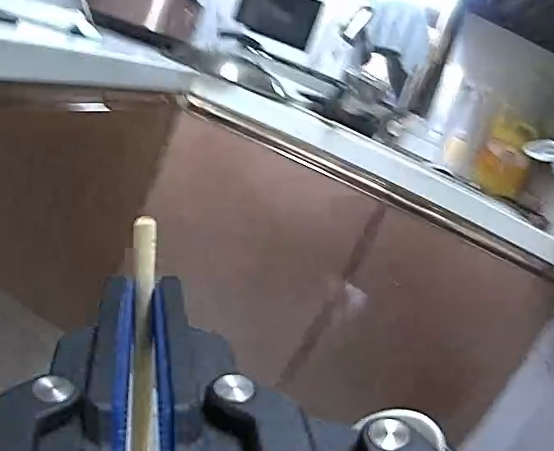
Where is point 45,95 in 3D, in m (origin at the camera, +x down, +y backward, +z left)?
(-0.151, -0.533, 0.269)

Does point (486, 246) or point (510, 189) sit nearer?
point (486, 246)

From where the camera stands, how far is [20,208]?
596 mm

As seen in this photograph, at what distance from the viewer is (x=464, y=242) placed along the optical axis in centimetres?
95.0

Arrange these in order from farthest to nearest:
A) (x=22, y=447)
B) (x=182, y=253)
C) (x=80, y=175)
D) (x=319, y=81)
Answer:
(x=319, y=81) → (x=182, y=253) → (x=80, y=175) → (x=22, y=447)

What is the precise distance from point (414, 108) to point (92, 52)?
103.2cm

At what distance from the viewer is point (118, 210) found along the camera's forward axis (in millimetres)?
930

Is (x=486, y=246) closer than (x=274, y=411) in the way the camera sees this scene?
No

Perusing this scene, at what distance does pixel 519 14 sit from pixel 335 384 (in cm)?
103.1

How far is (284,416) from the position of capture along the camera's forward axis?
0.078 metres

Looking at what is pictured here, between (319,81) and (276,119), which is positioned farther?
(319,81)

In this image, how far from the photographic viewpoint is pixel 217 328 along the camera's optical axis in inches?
42.45

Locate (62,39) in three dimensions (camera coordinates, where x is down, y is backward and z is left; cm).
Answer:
(-23.8, -57.2, 26.9)

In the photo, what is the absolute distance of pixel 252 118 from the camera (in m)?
0.965

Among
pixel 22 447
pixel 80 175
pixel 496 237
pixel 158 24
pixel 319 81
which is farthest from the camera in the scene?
pixel 319 81

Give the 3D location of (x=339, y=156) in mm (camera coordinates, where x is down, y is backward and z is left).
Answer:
(-127, -954, -121)

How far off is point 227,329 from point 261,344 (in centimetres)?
8.0

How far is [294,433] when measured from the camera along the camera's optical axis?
7.5 cm

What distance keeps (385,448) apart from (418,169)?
2.978 feet

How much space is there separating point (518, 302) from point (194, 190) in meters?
0.721

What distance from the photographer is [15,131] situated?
1.662ft

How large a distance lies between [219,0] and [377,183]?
86.0 cm

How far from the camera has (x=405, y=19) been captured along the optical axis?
46.71 inches
